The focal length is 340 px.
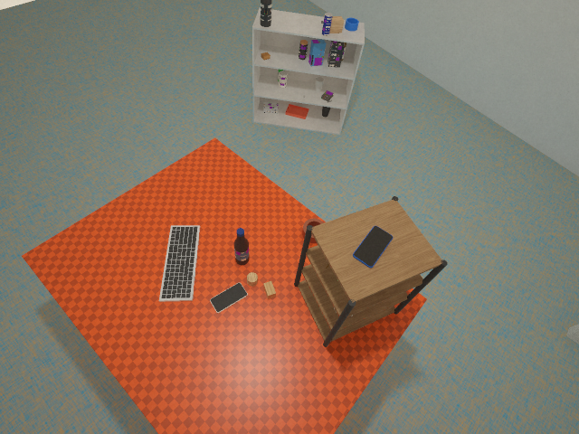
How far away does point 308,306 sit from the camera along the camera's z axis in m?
1.401

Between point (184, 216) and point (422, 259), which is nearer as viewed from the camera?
point (422, 259)

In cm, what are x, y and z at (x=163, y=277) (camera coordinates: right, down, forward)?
(-52.3, 24.9, 141.9)

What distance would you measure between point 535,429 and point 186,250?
2046 mm

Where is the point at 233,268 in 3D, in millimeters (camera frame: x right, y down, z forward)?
(-241, 222, 1483)

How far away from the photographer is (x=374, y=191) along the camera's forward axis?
2690mm

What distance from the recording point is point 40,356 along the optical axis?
183.1 cm

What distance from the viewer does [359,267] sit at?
103.1 centimetres

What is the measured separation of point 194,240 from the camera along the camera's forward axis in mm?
1527

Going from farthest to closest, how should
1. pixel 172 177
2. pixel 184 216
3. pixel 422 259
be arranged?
pixel 172 177 → pixel 184 216 → pixel 422 259

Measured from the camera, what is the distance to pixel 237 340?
1312 mm

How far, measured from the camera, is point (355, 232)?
1.101 m

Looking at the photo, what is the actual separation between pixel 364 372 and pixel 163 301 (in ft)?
2.714

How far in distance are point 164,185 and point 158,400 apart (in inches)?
38.04

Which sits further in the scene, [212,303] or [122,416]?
[122,416]

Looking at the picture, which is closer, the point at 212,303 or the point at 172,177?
the point at 212,303

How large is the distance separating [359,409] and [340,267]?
1.192 metres

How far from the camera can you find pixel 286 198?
1724mm

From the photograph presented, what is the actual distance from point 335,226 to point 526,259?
205.6cm

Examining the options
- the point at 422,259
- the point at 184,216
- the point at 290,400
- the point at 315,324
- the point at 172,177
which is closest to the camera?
the point at 422,259

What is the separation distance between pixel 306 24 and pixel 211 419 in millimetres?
2453

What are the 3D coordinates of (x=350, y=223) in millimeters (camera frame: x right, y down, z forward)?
(200, 22, 1119)

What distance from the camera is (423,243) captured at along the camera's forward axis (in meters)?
1.098
